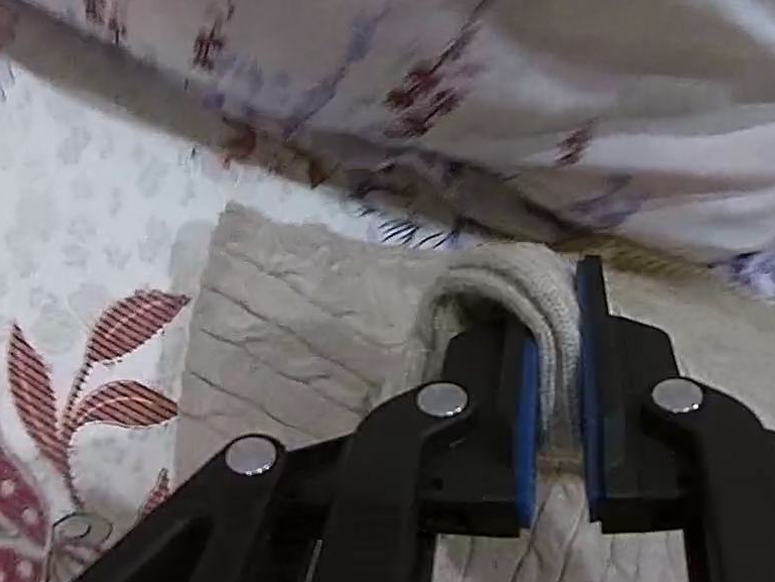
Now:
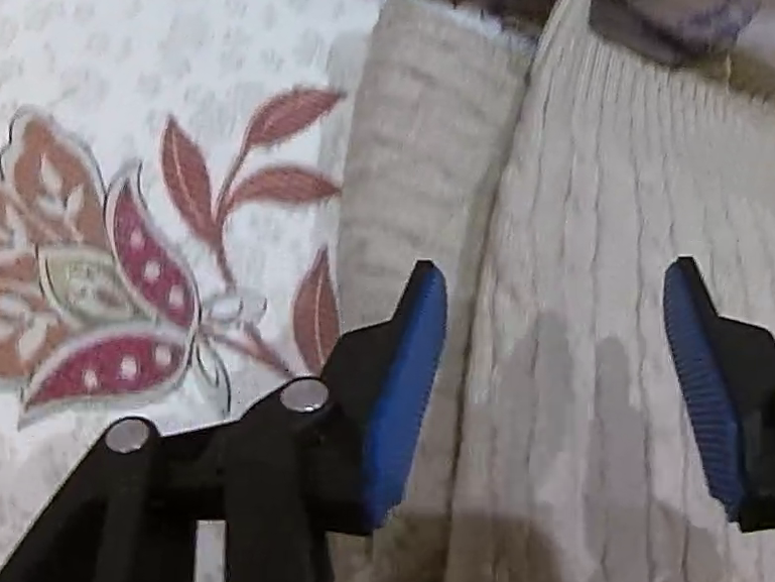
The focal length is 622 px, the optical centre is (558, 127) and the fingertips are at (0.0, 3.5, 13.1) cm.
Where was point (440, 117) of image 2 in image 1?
[278, 345]
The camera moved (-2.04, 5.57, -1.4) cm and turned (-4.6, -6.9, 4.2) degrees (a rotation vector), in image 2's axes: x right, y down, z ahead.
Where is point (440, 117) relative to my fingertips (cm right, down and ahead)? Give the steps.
In image 1: (278, 345)
Lens distortion: too large to triangulate
Depth ≈ 17.2 cm
Right of the camera = (x - centre x) × depth / focal length = (440 - 558) × 17.2 / 622 = -3.3 cm
Down from the camera = (y - centre y) × depth / focal length = (117 - 127) × 17.2 / 622 = -0.3 cm
Offset = (right, down, depth) - fingertips = (-3.3, -0.3, 17.2) - (0.0, 3.5, 13.1) = (-3.3, -3.8, 4.1) cm
Between the fingers? no
